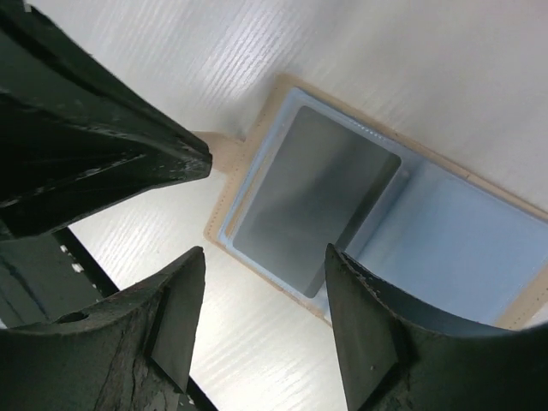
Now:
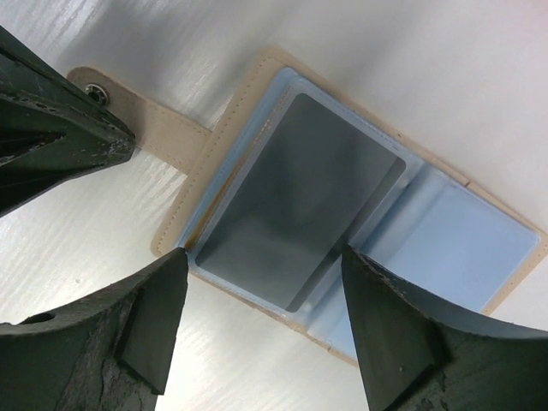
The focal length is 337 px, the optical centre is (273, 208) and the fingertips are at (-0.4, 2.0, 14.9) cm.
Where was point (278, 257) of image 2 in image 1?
[295, 243]
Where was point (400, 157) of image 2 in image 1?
[393, 152]
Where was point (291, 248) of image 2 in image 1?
[305, 235]
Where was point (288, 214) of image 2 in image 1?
[301, 205]
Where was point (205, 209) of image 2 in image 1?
[238, 202]
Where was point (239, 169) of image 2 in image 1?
[261, 170]
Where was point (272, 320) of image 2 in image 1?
[296, 304]
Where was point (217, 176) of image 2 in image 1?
[246, 176]
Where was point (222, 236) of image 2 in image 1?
[251, 223]
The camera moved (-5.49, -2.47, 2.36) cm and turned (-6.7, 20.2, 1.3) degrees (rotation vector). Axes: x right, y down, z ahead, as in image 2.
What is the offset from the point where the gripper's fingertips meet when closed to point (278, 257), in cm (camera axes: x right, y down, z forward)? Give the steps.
In image 1: (295, 243)
Lens distortion: small
With the camera's turn undone = (295, 243) rotated by (6.7, -20.2, -1.3) degrees = (174, 205)
Disparity in x = 174 - 278 = -104 px
Pixels from centre = 174 - 273 = -99 px
Depth = (focal length · move right - pixels from centre · move ahead) / disparity = (337 · (-5.49) - (-99) · 2.36) / (-104) = (-1850.13 - (-233.64)) / (-104) = -1616.49 / (-104) = 15.5 cm
Right of the camera = (x - centre x) · depth / focal length = (278 - 273) · 15.5 / 337 = 0.2 cm
Down from the camera = (y - centre y) · depth / focal length = (257 - 208) · 15.5 / 337 = 2.3 cm
Offset = (right, down, depth) - fingertips = (0.2, 2.3, 15.5) - (-0.4, 2.0, 14.9) = (0.6, 0.3, 0.6) cm
Would closing now pinch that exact spot? yes
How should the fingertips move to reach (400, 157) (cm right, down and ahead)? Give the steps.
In image 1: (393, 152)
Lens distortion: small
With the camera's turn undone = (393, 152) rotated by (6.7, -20.2, -1.3) degrees = (269, 113)
Disparity in x = 269 - 400 = -131 px
Pixels from centre = 269 - 273 = -4 px
Depth = (focal length · move right - pixels from centre · move ahead) / disparity = (337 · (-5.49) - (-4) · 2.36) / (-131) = (-1850.13 - (-9.44)) / (-131) = -1840.69 / (-131) = 14.1 cm
Right of the camera = (x - centre x) · depth / focal length = (400 - 273) · 14.1 / 337 = 5.3 cm
Down from the camera = (y - centre y) · depth / focal length = (157 - 208) · 14.1 / 337 = -2.1 cm
Offset = (right, down, depth) - fingertips = (5.3, -2.1, 14.1) - (-0.4, 2.0, 14.9) = (5.7, -4.1, -0.8) cm
Would closing now pinch that exact spot? no
